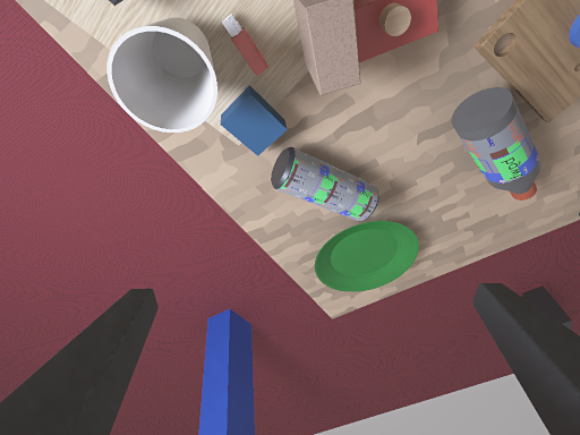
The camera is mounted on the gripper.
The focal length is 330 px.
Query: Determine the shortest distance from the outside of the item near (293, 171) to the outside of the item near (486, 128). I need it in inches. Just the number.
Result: 4.3
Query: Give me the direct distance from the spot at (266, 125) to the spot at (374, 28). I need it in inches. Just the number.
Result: 5.4
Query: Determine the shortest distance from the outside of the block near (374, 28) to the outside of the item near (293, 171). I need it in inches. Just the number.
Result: 4.3
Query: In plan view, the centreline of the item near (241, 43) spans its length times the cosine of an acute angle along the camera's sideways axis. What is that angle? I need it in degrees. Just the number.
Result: 58
